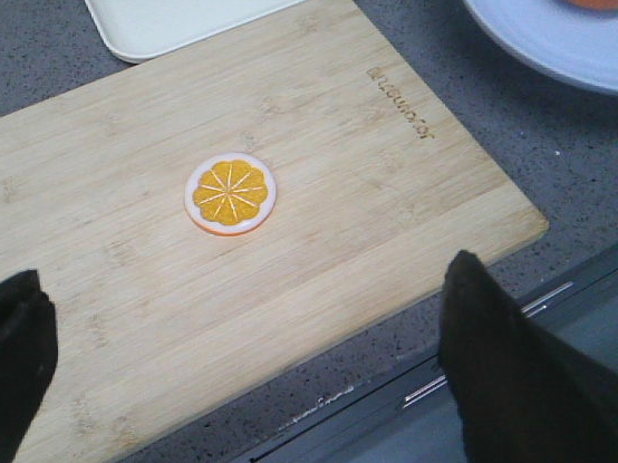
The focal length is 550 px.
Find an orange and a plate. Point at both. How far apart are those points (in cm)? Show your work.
Orange: at (230, 195), depth ≈ 33.6 cm
Plate: at (562, 39), depth ≈ 38.4 cm
Difference in the image plane ≈ 25.3 cm
Depth difference = 38.4 - 33.6 = 4.8 cm
Straight-line distance = √(difference in the image plane² + depth difference²) = √(25.3² + 4.8²) = 25.8 cm
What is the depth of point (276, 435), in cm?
28.1
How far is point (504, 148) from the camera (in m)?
0.36
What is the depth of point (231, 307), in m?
0.30
